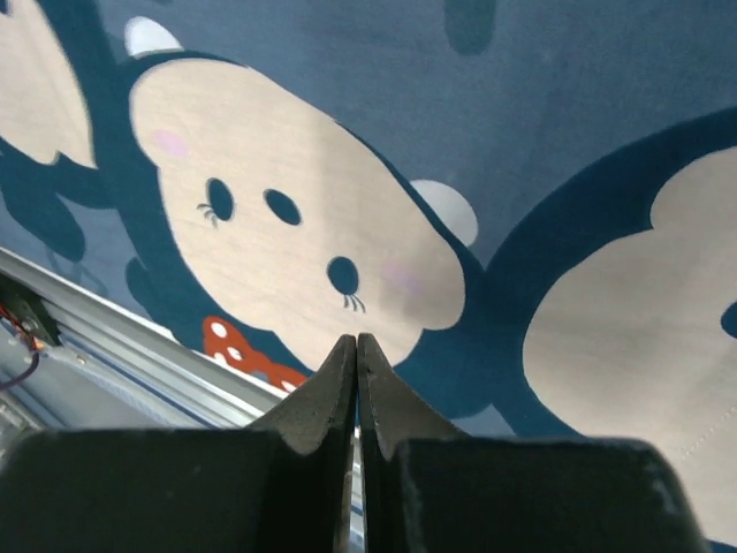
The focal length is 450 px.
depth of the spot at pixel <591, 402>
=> Roughly 139 mm.
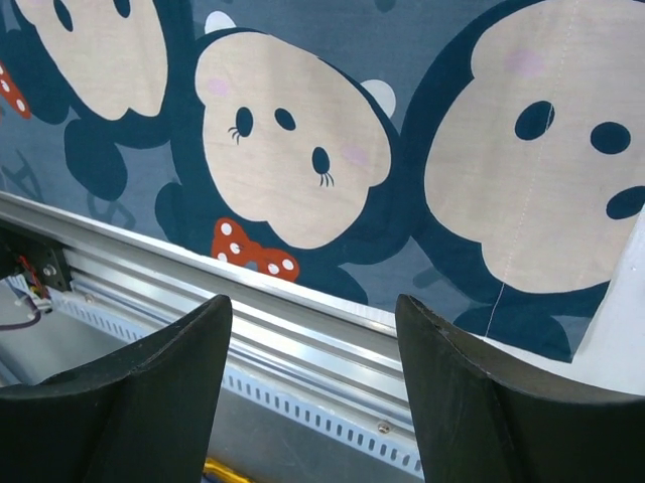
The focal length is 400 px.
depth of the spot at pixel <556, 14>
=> Roughly 159 mm.
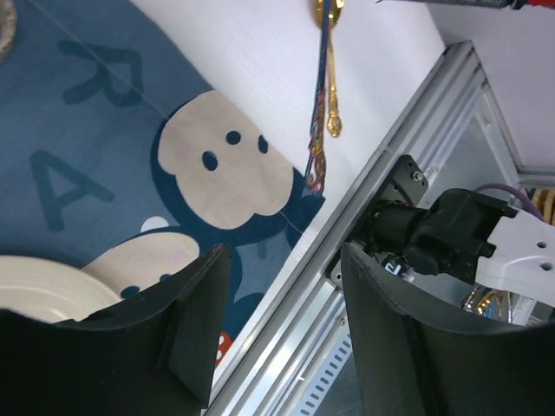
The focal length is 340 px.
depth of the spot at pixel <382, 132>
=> Roughly 433 mm.
